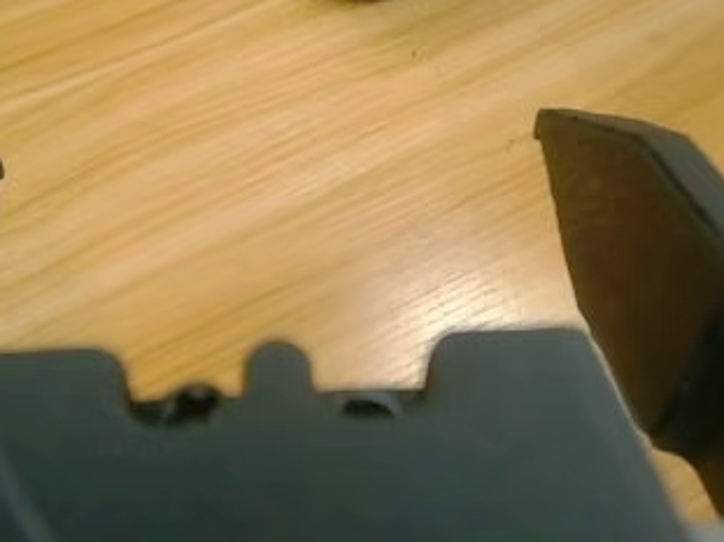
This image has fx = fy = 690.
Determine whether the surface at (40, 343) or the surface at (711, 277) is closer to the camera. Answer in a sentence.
Of the two, the surface at (40, 343) and the surface at (711, 277), the one nearest the camera is the surface at (711, 277).
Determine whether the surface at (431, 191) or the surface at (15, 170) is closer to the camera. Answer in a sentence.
Of the two, the surface at (431, 191) and the surface at (15, 170), the one nearest the camera is the surface at (15, 170).
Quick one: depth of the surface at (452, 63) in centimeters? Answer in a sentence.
From where the picture was taken, the surface at (452, 63) is about 33.0 cm away.
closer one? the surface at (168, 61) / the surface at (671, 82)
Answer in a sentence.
Of the surface at (168, 61) and the surface at (671, 82), the one in front from the camera's view is the surface at (168, 61).
